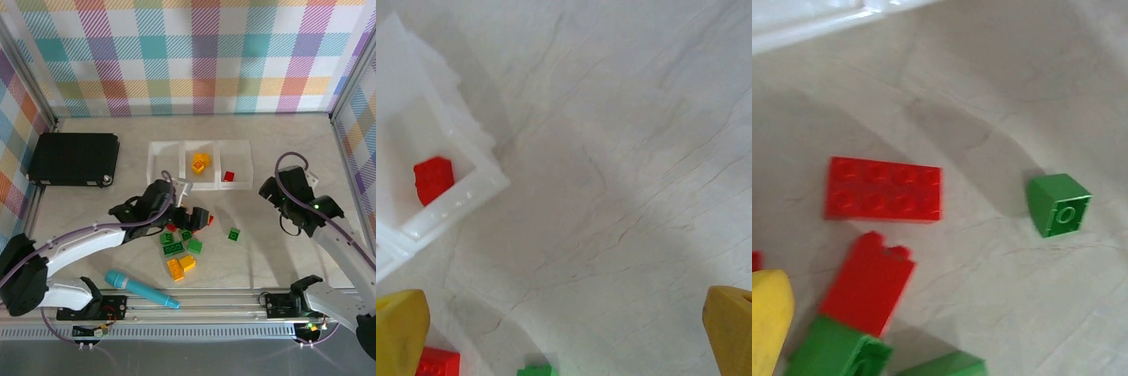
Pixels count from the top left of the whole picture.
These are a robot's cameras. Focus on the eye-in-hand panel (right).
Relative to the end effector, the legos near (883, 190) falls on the left.
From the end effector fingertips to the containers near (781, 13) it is 17 centimetres.
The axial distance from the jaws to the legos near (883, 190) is 11 centimetres.
